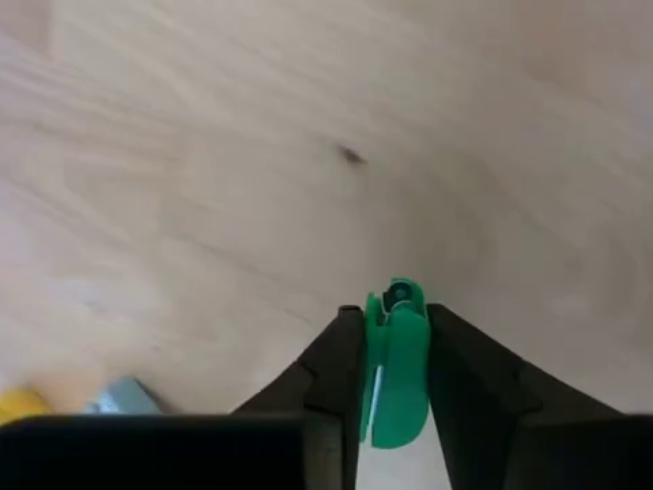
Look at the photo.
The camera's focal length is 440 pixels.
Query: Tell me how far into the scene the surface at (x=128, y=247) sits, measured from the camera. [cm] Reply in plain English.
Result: Looks like 14.2 centimetres.
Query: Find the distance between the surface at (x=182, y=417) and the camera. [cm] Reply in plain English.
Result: Close to 3.5 centimetres.
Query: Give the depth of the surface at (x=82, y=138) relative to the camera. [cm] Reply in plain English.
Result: Roughly 13.2 centimetres.
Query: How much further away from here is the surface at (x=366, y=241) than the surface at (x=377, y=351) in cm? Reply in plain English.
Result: by 2.2 centimetres
